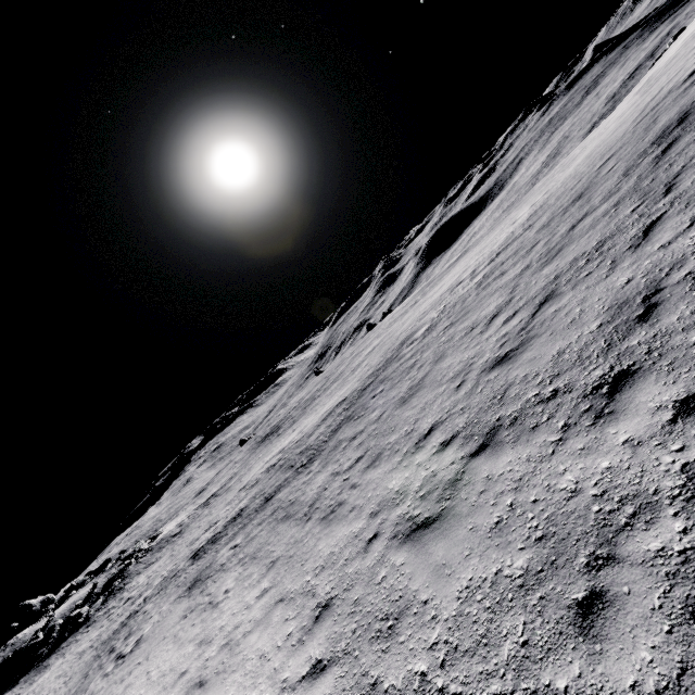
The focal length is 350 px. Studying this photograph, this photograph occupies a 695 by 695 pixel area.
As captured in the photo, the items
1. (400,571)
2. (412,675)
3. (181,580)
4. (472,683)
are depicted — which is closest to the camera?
(472,683)

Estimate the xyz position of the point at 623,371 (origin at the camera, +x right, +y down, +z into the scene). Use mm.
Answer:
(3647, 322, 4586)

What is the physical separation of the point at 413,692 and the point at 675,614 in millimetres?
2604

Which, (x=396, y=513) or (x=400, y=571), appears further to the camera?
(x=396, y=513)

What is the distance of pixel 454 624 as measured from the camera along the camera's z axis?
12.5 feet

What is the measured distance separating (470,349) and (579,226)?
4.66m

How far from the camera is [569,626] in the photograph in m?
2.94

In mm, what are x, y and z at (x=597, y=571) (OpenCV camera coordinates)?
(2220, 1989, 3082)

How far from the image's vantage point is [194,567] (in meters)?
16.8

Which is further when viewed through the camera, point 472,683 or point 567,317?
point 567,317

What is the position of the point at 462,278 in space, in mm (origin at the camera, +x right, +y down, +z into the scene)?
(6372, -3835, 19328)

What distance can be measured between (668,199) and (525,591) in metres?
7.79

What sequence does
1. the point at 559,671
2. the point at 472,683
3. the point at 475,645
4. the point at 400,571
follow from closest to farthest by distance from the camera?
1. the point at 559,671
2. the point at 472,683
3. the point at 475,645
4. the point at 400,571

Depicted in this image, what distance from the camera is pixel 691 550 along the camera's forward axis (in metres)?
2.69

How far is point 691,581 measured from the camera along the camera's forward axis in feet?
8.37

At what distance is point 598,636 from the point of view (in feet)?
8.96

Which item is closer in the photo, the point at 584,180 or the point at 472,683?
the point at 472,683

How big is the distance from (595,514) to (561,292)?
5.57 m

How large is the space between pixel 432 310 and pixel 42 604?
53.7 m

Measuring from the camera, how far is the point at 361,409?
597 inches

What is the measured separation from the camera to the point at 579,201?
38.2 feet

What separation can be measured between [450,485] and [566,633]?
289cm

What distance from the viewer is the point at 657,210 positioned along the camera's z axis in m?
6.88
